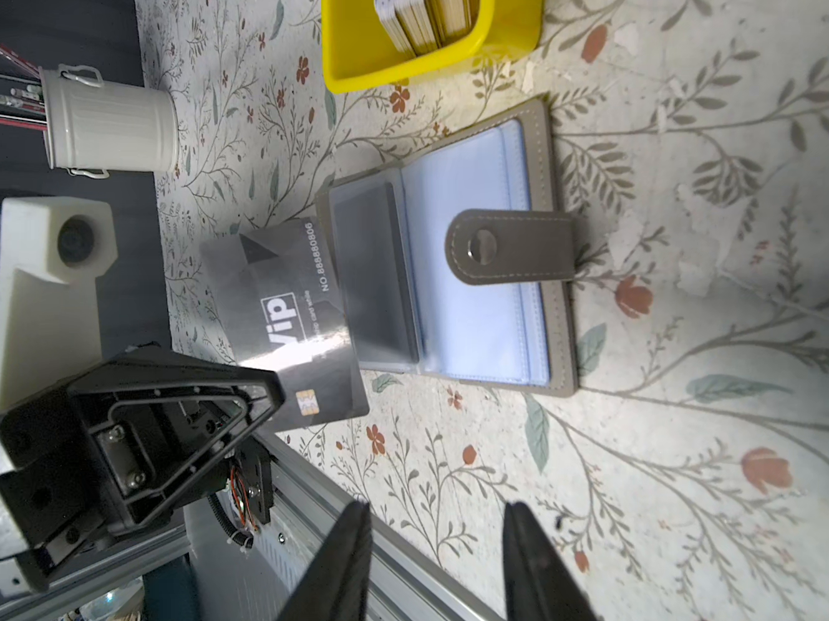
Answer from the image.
Are my finger tips less than 9 centimeters off from the yellow tray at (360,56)? -> no
